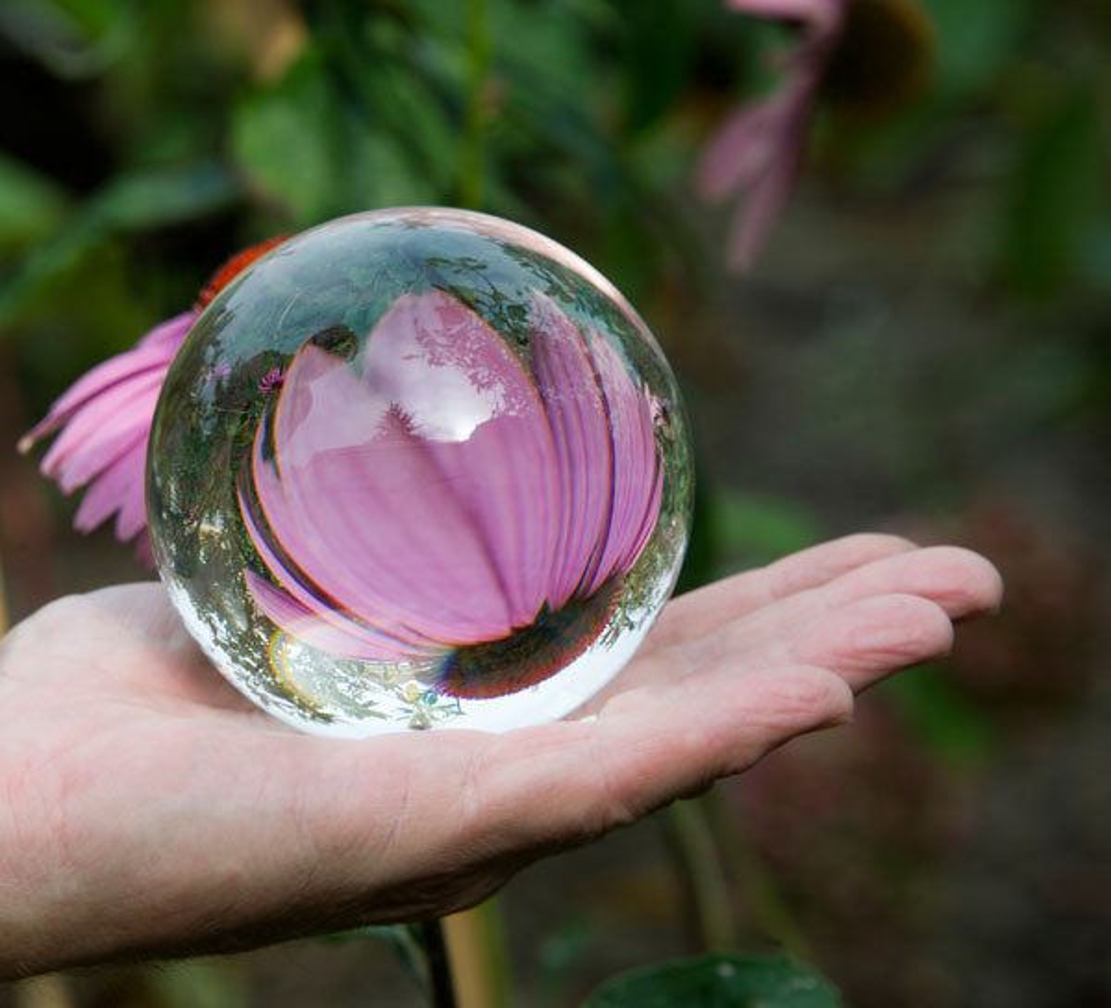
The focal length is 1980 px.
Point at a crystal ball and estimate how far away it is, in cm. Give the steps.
Location: (417, 478)
Edge pixels: (147, 504), (687, 453)
Size in pixels = sqrt((687 - 147)**2 + (504 - 453)**2) = 542 px
True size ~ 8.0 cm
Depth = focal length * true size / size in pixels = 1980 * 8.0 / 542 = 29.2 cm
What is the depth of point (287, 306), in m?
0.29
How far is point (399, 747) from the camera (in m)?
0.27
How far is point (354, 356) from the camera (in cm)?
28.5
